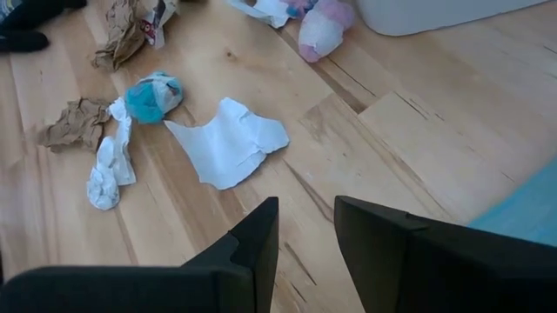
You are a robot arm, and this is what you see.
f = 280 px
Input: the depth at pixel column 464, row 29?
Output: roughly 226 millimeters
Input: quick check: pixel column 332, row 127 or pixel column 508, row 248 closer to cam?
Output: pixel column 508, row 248
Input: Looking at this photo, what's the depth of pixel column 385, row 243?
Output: roughly 69 millimeters
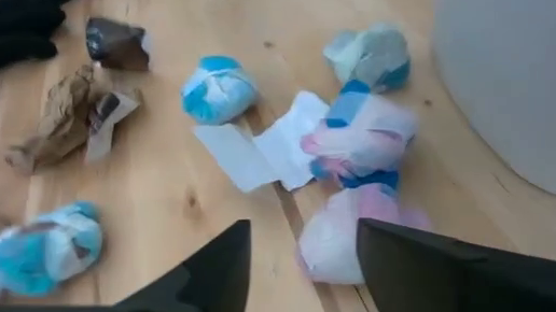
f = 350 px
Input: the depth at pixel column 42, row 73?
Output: roughly 366 millimeters
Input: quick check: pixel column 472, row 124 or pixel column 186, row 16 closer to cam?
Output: pixel column 472, row 124
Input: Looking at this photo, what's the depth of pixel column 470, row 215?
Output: roughly 166 millimeters
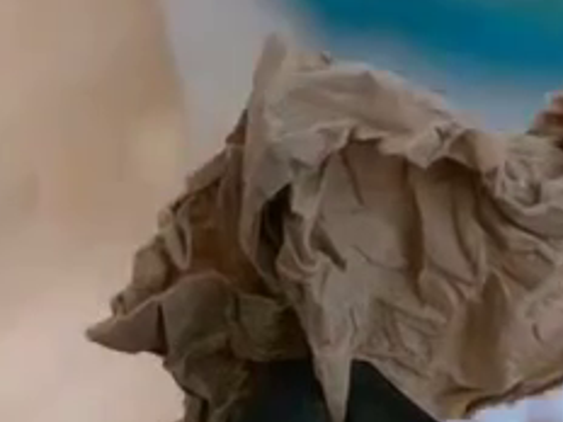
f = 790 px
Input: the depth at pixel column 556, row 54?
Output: roughly 215 millimeters
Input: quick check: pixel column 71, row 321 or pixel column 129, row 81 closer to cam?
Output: pixel column 71, row 321
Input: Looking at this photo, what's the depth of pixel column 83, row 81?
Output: roughly 376 millimeters
